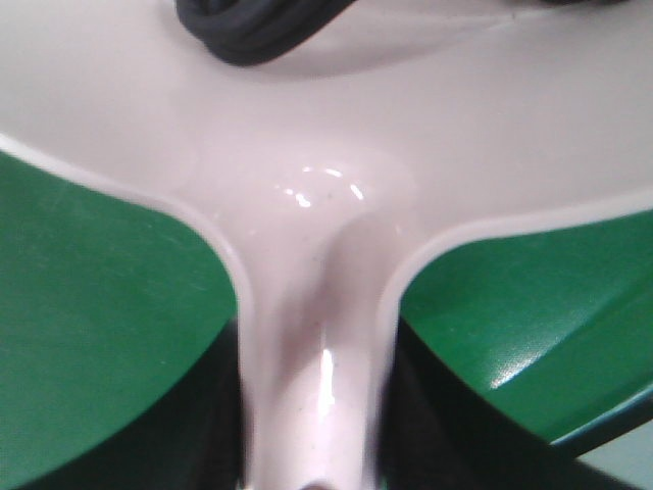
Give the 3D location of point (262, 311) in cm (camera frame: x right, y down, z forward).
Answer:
(-1.0, 1.9, 10.6)

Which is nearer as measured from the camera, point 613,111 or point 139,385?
point 613,111

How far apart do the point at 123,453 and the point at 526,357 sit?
0.169m

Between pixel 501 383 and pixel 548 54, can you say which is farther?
pixel 501 383

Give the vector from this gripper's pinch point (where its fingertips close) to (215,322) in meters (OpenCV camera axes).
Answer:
(-0.040, 0.011, 0.086)

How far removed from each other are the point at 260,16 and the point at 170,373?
18.1 cm

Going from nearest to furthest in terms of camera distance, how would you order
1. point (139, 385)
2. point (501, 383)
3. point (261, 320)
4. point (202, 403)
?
point (202, 403), point (261, 320), point (501, 383), point (139, 385)

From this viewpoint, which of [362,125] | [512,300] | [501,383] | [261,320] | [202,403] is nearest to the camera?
[202,403]

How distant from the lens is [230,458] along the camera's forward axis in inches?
2.53

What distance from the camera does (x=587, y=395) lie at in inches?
8.10

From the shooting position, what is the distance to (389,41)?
12.8 centimetres

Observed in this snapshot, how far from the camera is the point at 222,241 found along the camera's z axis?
0.123 meters

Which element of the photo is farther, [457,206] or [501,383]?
[501,383]

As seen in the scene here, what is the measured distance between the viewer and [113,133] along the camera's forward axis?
0.108 m

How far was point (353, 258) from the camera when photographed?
0.109 meters

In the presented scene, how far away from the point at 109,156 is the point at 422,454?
0.084 metres

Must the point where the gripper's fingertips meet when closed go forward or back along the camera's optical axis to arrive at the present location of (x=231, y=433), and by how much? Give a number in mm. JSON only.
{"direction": "back", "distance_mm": 49}

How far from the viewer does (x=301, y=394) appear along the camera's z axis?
82mm

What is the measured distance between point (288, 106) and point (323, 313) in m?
0.052

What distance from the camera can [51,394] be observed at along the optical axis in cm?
25.1

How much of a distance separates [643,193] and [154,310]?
0.170 metres

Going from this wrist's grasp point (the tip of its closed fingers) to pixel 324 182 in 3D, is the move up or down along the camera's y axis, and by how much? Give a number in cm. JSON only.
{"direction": "up", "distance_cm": 3.9}

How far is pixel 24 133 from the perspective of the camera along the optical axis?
10.5 cm

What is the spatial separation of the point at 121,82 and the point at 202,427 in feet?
0.248

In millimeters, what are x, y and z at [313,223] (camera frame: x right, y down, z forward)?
(0, 0, 110)

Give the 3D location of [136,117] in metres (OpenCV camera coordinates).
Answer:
(-0.038, -0.023, 0.110)

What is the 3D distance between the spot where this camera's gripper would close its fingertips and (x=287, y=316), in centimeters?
1.0
